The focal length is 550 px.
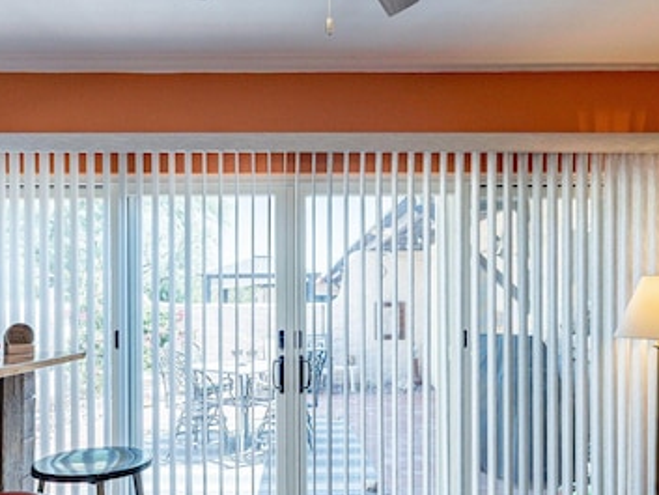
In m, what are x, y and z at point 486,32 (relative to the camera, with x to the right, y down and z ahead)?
(0.72, -0.99, 2.74)

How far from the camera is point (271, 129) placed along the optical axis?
295cm

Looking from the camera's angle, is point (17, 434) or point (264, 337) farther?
point (264, 337)

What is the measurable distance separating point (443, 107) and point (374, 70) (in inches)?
16.3

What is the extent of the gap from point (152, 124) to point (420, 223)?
4.93 ft

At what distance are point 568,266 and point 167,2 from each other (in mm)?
2285

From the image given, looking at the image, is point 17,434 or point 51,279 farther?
point 51,279

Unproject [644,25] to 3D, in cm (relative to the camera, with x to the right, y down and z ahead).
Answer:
(142, -99, 272)

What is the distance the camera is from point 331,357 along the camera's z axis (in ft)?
9.11

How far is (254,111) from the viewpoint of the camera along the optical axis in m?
2.97

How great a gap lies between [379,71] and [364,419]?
5.98ft

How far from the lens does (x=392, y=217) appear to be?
2.86 metres

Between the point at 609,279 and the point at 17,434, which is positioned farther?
the point at 609,279

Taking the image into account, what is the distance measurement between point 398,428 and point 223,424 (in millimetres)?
903

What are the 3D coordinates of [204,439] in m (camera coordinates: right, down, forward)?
(-0.65, 0.99, 2.70)

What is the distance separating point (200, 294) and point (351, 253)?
0.81 metres

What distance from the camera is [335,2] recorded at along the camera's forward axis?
2.43m

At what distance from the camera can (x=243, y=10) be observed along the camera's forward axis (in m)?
2.47

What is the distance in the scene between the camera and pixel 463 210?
2894 mm

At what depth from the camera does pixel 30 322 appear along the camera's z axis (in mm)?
2680

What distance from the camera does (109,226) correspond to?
2778 mm
